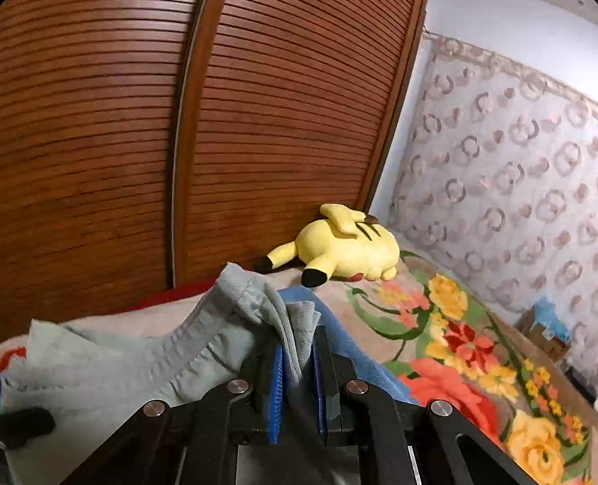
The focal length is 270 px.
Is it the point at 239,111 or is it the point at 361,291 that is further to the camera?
the point at 361,291

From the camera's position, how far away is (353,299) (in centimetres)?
76.6

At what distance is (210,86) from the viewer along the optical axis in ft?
1.816

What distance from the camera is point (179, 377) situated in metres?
0.118

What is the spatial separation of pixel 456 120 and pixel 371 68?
3.489 ft

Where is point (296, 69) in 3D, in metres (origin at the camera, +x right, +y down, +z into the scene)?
(-0.005, -0.480, 0.655)

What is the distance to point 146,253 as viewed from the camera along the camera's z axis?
699 millimetres

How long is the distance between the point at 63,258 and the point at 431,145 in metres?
2.019

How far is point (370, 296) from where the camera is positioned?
80.8cm

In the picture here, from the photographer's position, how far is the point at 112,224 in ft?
1.960

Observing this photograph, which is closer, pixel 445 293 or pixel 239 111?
pixel 239 111

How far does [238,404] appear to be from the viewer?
2.64 inches

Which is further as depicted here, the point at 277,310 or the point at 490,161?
the point at 490,161

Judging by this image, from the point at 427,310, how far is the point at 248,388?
902 mm

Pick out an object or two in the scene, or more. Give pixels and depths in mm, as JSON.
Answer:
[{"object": "pants", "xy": [296, 339], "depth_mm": 102}, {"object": "yellow plush toy", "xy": [345, 246], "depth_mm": 839}, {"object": "flowered blanket", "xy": [456, 339], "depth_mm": 739}, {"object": "waistband", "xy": [194, 344], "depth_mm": 127}]

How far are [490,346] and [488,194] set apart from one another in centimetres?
105.8

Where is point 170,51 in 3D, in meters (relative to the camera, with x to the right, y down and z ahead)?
(-0.293, -0.451, 0.476)

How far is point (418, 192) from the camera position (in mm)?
1809
